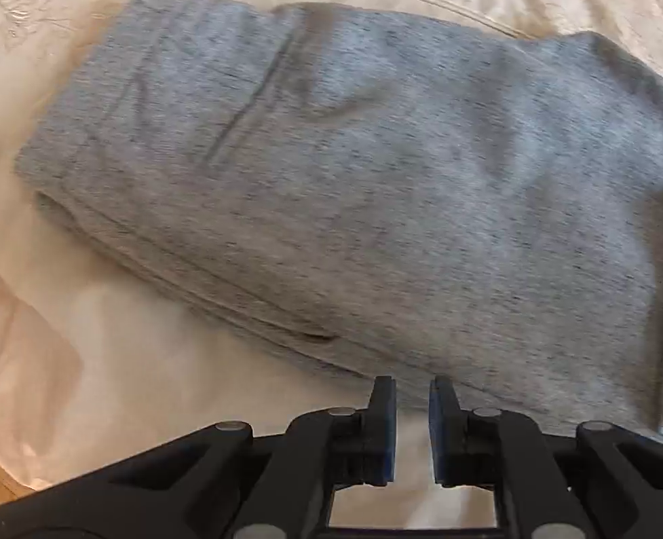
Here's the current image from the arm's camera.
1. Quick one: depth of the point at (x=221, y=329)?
Looks like 23.8 centimeters.
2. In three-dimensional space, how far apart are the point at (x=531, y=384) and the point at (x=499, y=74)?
Just about 17.3 centimeters.
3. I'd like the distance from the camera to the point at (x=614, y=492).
Around 6.6 centimeters.
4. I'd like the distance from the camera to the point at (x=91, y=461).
22.0 centimeters from the camera.
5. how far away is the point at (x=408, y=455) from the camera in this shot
Close to 21.4 centimeters.
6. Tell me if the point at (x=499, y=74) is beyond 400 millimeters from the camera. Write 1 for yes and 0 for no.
0
